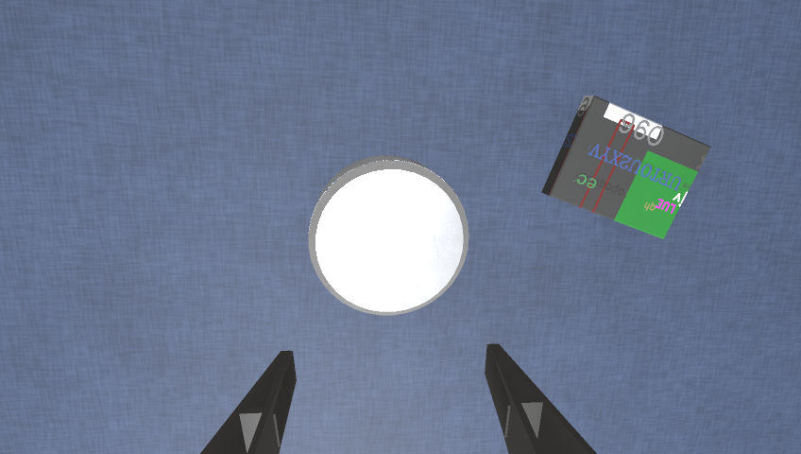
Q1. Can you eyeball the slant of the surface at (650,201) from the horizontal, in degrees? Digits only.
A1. 0

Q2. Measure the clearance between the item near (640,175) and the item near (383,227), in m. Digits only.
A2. 0.054

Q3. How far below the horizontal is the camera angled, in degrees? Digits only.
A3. 74

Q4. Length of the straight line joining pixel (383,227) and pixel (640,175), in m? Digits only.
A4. 0.156

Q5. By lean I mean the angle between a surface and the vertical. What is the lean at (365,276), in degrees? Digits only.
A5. 90

